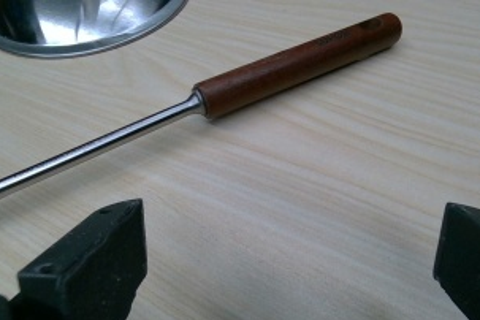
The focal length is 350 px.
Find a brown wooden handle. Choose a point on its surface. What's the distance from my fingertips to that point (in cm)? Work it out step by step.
Where the fingertips would meet: pixel (283, 210), depth: about 11.2 cm
Brown wooden handle: pixel (241, 86), depth: about 16.5 cm
Forward = object depth - fingertip depth = 16.5 - 11.2 = 5.3 cm
Right of the fingertips: about -1.6 cm
Down from the fingertips: about -5.6 cm
Total distance = sqrt(forward^2 + right^2 + down^2) = sqrt(5.3^2 + (-1.6)^2 + (-5.6)^2) = 7.9 cm
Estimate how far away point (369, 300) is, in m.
0.118
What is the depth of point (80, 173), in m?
0.157
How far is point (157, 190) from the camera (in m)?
0.150
